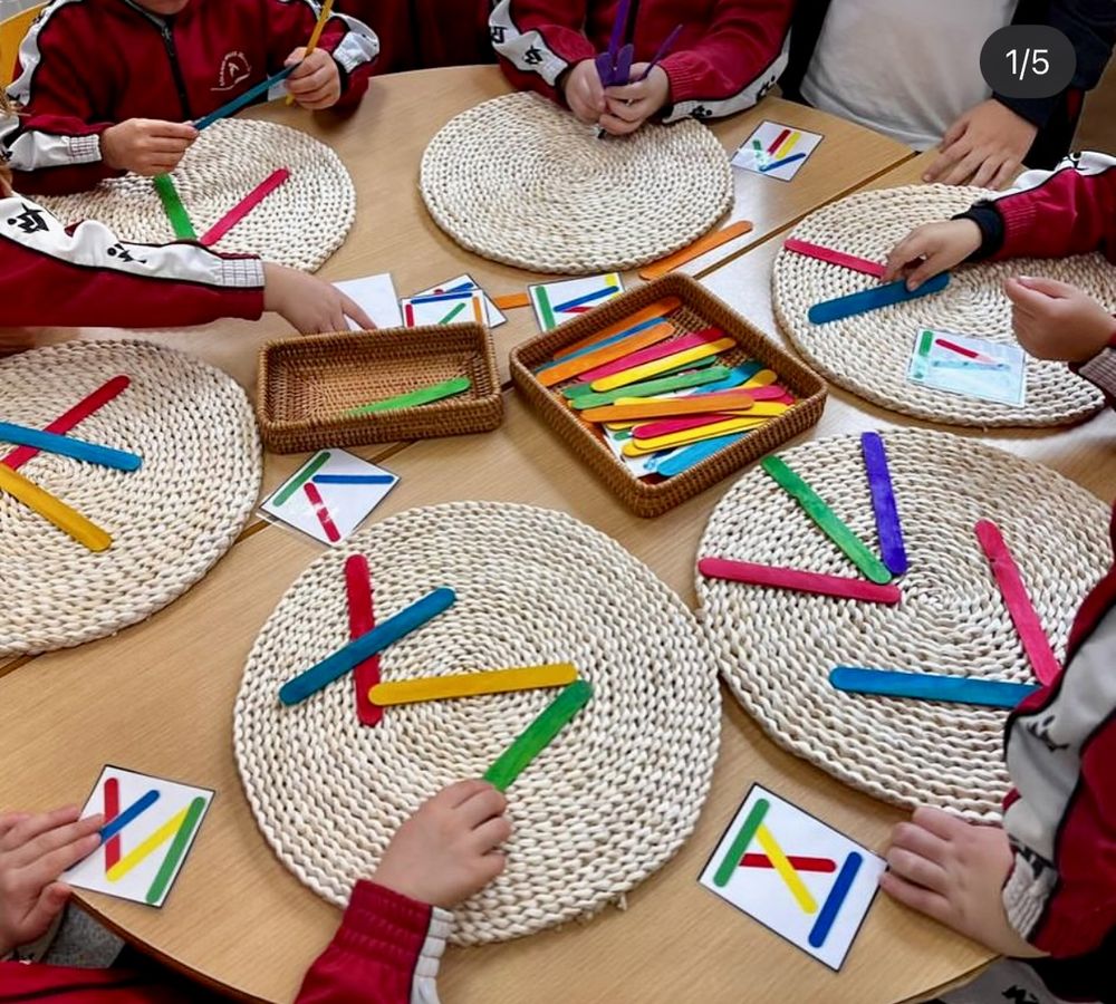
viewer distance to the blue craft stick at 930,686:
44.0 inches.
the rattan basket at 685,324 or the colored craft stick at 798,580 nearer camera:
The colored craft stick.
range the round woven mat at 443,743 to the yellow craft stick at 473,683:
2.0 inches.
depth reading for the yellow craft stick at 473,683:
44.7 inches.
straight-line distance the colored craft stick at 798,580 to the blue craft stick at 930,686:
5.0 inches.
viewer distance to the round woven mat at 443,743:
43.8 inches.
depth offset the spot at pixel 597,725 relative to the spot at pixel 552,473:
-7.0 inches.
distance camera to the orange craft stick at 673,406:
51.2 inches.
